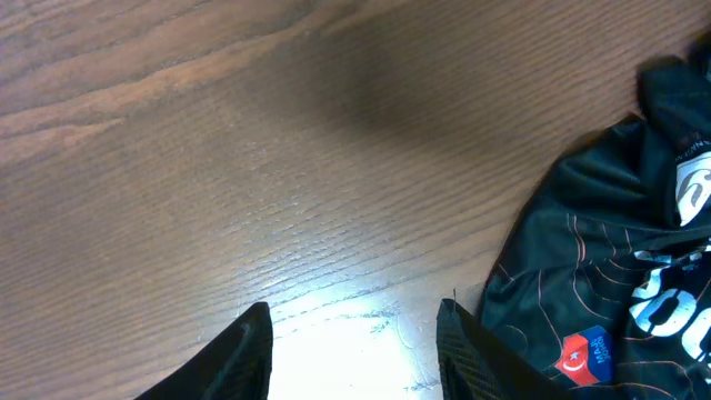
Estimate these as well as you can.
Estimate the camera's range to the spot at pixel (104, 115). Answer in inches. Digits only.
9.1
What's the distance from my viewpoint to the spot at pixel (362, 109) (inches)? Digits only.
8.9
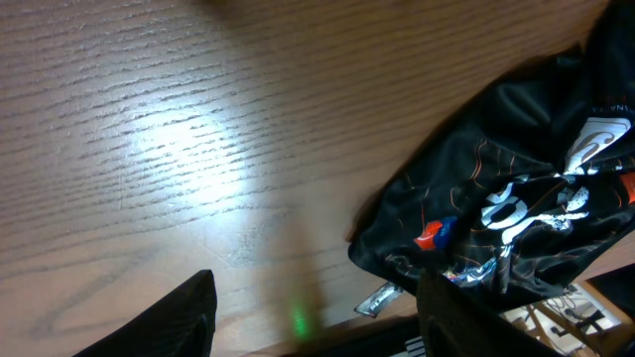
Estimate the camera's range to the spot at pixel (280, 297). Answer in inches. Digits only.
10.2
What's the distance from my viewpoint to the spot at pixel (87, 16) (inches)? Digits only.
4.8
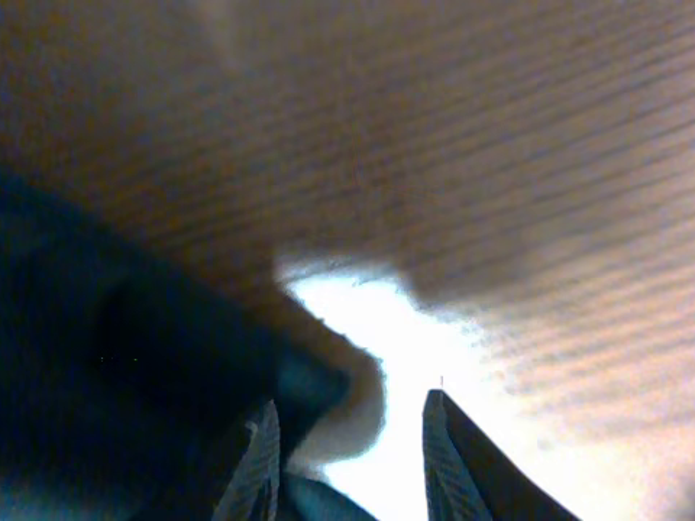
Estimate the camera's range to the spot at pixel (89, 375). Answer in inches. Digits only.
4.4
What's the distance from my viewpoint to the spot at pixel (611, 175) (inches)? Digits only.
4.2
